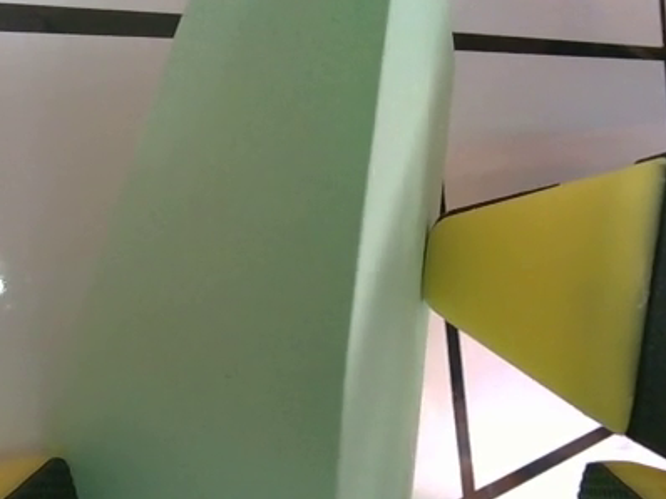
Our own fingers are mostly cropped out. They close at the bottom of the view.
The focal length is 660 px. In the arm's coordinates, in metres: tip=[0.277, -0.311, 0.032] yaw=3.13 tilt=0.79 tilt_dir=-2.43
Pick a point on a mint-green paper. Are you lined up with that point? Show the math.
Mint-green paper: at (181, 436)
Going straight down, the gripper lands at: (243, 451)
Gap right in the image ~ -0.022 m
Gap up in the image ~ 0.011 m
Image right, in the arm's axes = (cos(yaw), sin(yaw)) = (cos(3.13), sin(3.13)) = (-1.000, 0.012)
Image up, in the arm's axes = (-sin(yaw), cos(yaw)) = (-0.012, -1.000)
Move = gap right * image right + gap up * image up = -0.022 * (-1.000, 0.012) + 0.011 * (-0.012, -1.000) = (0.022, -0.011) m
Goal = tip + move = (0.277, -0.311) + (0.022, -0.011) = (0.299, -0.322) m
Length of the move = sqrt(0.022**2 + (-0.011)**2) = 0.025 m
Lined up (within 0.02 m)? 0.025 >= 0.02, so no
